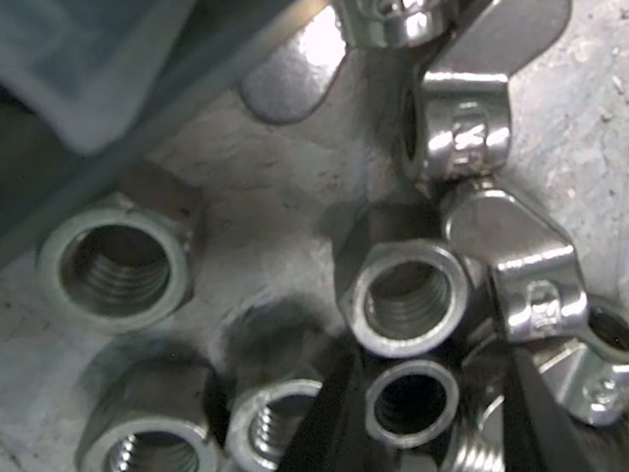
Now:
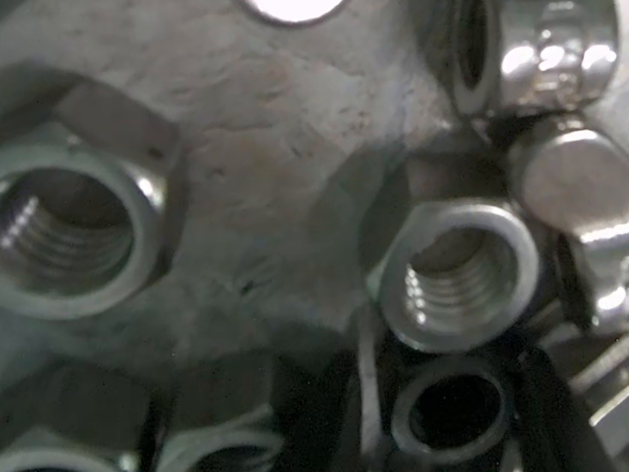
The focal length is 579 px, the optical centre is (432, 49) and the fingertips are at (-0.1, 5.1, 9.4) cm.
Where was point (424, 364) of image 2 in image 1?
[384, 366]
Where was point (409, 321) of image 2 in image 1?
[371, 333]
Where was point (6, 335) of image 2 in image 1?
[69, 348]
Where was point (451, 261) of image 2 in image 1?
[404, 288]
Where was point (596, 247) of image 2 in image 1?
[508, 274]
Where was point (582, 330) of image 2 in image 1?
[503, 337]
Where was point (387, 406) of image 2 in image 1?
[362, 395]
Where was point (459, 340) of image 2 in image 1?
[410, 347]
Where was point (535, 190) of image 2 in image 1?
[459, 233]
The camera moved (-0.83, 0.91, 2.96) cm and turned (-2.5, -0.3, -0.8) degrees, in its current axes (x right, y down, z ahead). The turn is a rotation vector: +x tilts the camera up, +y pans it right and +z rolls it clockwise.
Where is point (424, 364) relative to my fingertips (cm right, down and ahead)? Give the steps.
Match in image 1: (384, 366)
Lens distortion: small
With the camera's turn undone = (384, 366) rotated by (2.5, 0.3, 0.8) degrees = (384, 333)
Disparity in x = 384 - 424 = -40 px
Pixels from centre = 384 - 432 = -48 px
Depth = (focal length * move right - pixels from centre * move ahead) / disparity = (579 * (-0.83) - (-48) * 2.96) / (-40) = (-480.57 - (-142.08)) / (-40) = -338.49 / (-40) = 8.5 cm
Right of the camera ~ -0.1 cm
Down from the camera ~ 4.3 cm
From the fingertips = (right, down, depth) - fingertips = (-0.1, 4.3, 8.5) - (-0.1, 5.1, 9.4) = (0.0, -0.8, -0.9) cm
Would the fingertips close on that exact spot? maybe
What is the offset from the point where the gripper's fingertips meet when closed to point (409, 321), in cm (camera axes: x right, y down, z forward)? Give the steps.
Match in image 1: (371, 333)
Lens distortion: small
With the camera's turn undone = (371, 333) rotated by (2.5, 0.3, 0.8) degrees = (372, 301)
Disparity in x = 372 - 409 = -37 px
Pixels from centre = 372 - 432 = -60 px
Depth = (focal length * move right - pixels from centre * move ahead) / disparity = (579 * (-0.83) - (-60) * 2.96) / (-37) = (-480.57 - (-177.6)) / (-37) = -302.97 / (-37) = 8.2 cm
Right of the camera ~ -0.3 cm
Down from the camera ~ 3.6 cm
From the fingertips = (right, down, depth) - fingertips = (-0.3, 3.6, 8.2) - (-0.1, 5.1, 9.4) = (-0.2, -1.5, -1.2) cm
Would the fingertips close on that exact spot? no
